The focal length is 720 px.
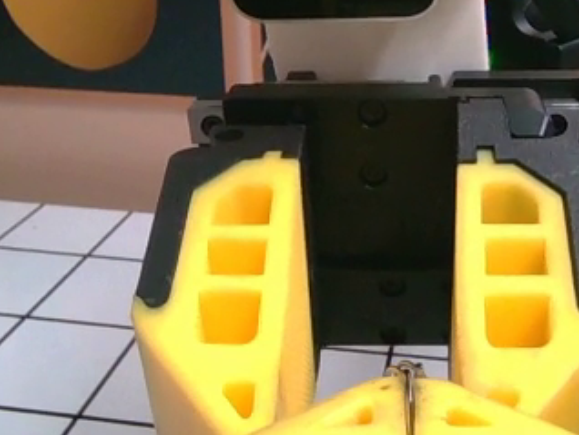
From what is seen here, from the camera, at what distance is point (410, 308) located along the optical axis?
0.176m

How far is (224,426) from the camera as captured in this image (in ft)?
0.348

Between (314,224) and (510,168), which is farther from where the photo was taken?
(314,224)

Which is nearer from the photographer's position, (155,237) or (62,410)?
(155,237)

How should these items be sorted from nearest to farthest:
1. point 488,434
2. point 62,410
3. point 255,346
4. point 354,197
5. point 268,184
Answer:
point 488,434 < point 255,346 < point 268,184 < point 354,197 < point 62,410

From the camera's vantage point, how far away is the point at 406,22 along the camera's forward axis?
0.157 metres

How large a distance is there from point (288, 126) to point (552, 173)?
5.7 cm

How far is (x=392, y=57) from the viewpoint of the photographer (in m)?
0.164

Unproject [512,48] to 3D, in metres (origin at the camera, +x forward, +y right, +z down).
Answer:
(0.248, 0.080, -0.061)

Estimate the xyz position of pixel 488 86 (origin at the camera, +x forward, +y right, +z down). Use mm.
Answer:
(158, 45, -30)

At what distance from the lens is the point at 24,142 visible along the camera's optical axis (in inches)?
34.22

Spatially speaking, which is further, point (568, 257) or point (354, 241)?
point (354, 241)

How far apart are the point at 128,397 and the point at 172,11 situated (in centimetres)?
40.6

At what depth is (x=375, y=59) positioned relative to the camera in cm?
16.5

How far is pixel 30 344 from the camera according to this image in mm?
594

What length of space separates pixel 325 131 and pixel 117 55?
68.2 centimetres

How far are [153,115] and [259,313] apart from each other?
718 mm

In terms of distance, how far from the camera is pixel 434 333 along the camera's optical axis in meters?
0.179

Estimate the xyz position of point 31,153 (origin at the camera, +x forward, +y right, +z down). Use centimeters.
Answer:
(87.2, -29.2, -7.5)

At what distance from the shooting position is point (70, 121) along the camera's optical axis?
0.842m

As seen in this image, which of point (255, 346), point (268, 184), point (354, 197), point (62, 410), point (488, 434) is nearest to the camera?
point (488, 434)

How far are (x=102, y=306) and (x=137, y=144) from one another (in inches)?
9.89
